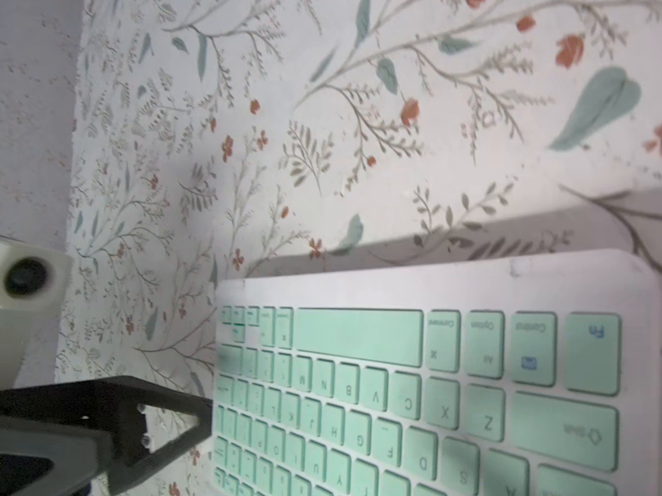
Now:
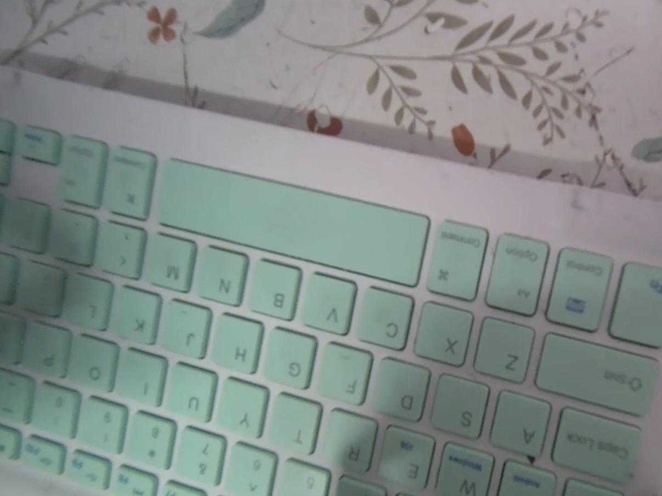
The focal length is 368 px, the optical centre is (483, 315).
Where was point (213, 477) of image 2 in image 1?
out of view
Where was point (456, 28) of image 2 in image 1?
[467, 249]
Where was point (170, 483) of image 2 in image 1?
out of view
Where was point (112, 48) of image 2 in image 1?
[293, 265]
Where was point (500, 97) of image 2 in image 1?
hidden
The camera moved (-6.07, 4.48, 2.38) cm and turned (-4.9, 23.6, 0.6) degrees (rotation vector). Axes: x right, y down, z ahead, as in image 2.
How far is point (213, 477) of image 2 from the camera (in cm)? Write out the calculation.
Match in image 1: out of view, so can't triangulate
Depth by eye ≈ 11.7 cm
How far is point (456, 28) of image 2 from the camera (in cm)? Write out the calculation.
Match in image 1: (467, 249)
Lens distortion: small, but non-square pixels can throw off triangulation
Depth by eye ≈ 11.5 cm
